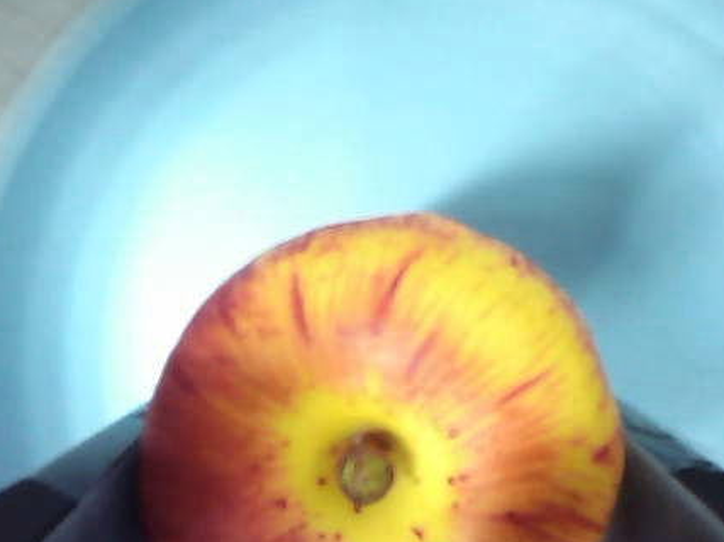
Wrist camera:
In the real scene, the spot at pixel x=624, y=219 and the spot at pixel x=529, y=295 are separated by 7.4 cm, point to point.
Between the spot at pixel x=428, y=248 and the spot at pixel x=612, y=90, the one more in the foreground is the spot at pixel x=428, y=248.
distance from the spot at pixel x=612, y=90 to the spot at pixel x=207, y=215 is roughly 9.5 cm
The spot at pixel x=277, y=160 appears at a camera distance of 17.6 cm.
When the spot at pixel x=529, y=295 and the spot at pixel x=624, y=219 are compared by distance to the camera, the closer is the spot at pixel x=529, y=295.
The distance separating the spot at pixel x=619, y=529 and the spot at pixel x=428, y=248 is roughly 5.1 cm.
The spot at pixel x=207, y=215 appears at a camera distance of 17.8 cm.
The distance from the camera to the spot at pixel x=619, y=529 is 11.2 cm.
